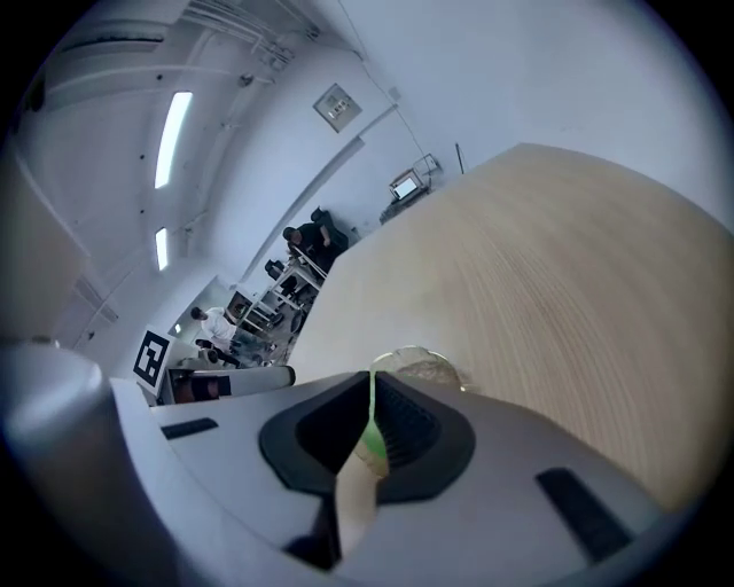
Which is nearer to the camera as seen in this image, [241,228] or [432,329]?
[432,329]

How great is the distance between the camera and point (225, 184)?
2369 mm

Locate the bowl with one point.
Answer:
[419, 368]

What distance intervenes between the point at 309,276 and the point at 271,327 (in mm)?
2392

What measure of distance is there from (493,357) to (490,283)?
0.118 metres

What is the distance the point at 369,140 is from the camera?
6.390 feet

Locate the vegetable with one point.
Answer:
(375, 441)

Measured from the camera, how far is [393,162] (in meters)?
2.128

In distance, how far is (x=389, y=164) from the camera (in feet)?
7.097

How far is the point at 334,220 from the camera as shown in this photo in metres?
2.923

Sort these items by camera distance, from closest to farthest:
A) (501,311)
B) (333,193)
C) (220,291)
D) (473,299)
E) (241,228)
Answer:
(501,311) < (473,299) < (333,193) < (241,228) < (220,291)

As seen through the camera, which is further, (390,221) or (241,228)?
(241,228)

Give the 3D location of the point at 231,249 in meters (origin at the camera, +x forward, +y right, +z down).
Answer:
(3.455, -3.411, -0.967)

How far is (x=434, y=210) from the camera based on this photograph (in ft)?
1.742

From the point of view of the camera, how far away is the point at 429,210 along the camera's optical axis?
555 mm

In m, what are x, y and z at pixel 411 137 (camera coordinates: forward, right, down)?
(1.832, 0.517, -2.026)

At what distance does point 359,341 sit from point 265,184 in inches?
132.20

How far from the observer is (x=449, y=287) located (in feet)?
0.977

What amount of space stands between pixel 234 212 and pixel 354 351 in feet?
13.312
